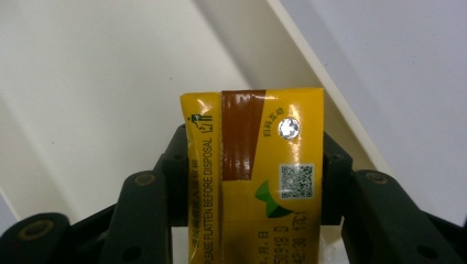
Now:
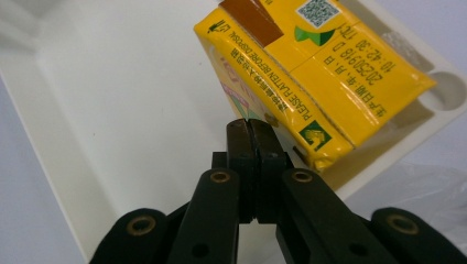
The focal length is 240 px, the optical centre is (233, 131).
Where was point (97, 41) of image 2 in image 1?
[49, 30]
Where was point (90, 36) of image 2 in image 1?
[40, 23]
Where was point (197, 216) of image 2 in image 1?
on the gripper
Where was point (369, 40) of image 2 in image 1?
moved
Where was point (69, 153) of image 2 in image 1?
[26, 164]
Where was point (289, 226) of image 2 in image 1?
on the gripper
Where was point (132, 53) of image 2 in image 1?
[94, 54]
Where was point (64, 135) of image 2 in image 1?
[17, 143]
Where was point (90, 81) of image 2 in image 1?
[44, 81]
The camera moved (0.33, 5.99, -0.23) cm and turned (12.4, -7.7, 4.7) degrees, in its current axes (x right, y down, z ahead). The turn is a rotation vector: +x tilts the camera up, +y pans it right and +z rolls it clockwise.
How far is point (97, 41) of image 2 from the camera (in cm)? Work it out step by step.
Same point in image 1: (49, 30)
Lens distortion: small
Without the rotation = (49, 30) rotated by (-12.4, 7.7, -4.7) degrees = (99, 104)
Disparity in y = 104 - 41 = 63 px
Pixels from centre = 104 - 131 = -27 px
Depth = (focal length * move down - pixels from centre * move ahead) / disparity = (240 * 5.99 - (-27) * (-0.23)) / 63 = (1437.6 - 6.21) / 63 = 1431.39 / 63 = 22.7 cm
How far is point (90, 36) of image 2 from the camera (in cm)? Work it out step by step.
Same point in image 1: (40, 23)
Lens distortion: small
Without the rotation = (40, 23) rotated by (-12.4, 7.7, -4.7) degrees = (93, 100)
Disparity in y = 100 - 36 = 64 px
Pixels from centre = 100 - 131 = -31 px
Depth = (focal length * move down - pixels from centre * move ahead) / disparity = (240 * 5.99 - (-31) * (-0.23)) / 64 = (1437.6 - 7.13) / 64 = 1430.47 / 64 = 22.4 cm
